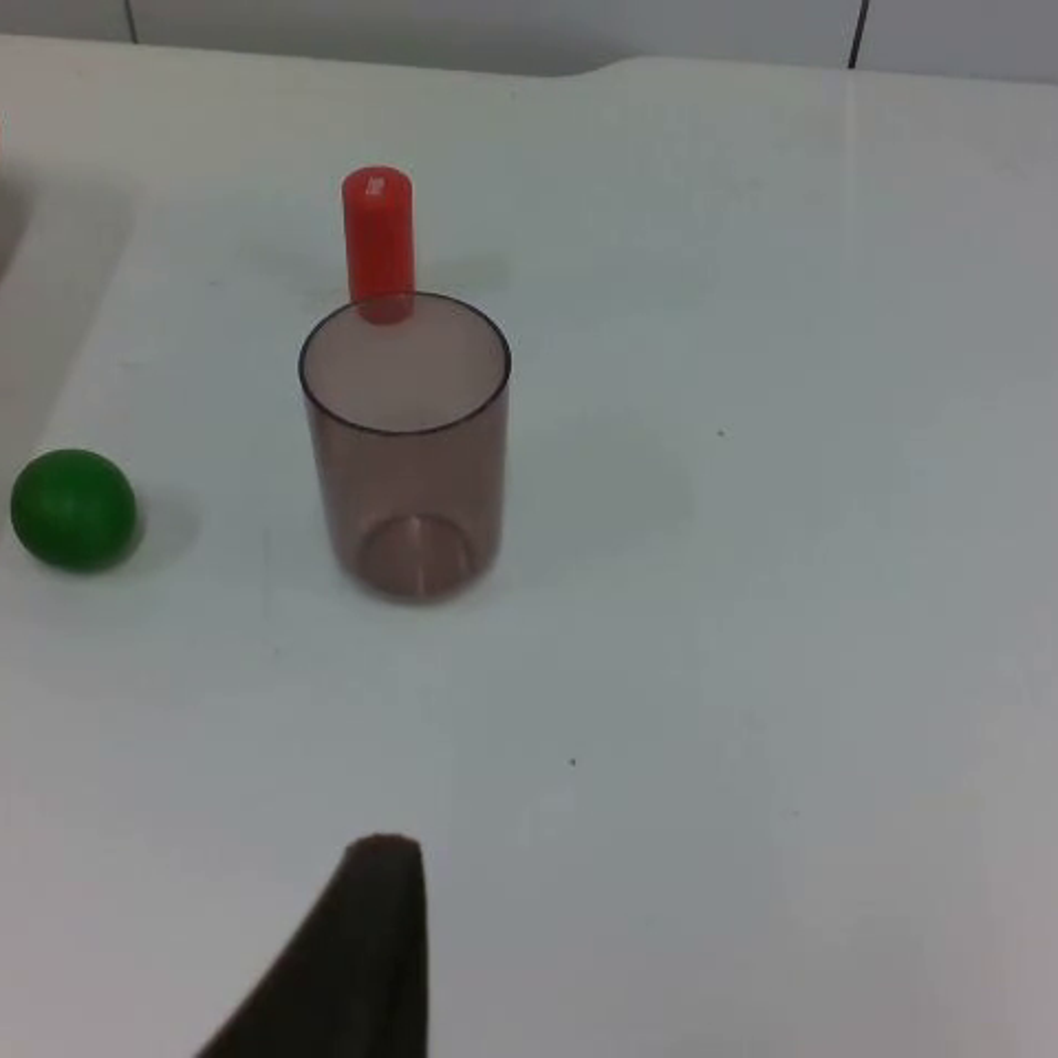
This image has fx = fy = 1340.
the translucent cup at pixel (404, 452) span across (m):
0.063
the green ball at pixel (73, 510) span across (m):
0.044
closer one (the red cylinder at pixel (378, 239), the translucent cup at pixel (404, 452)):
translucent cup
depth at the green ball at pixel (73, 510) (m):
0.479
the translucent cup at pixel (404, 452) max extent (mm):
109
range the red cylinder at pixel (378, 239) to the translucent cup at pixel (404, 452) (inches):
7.0
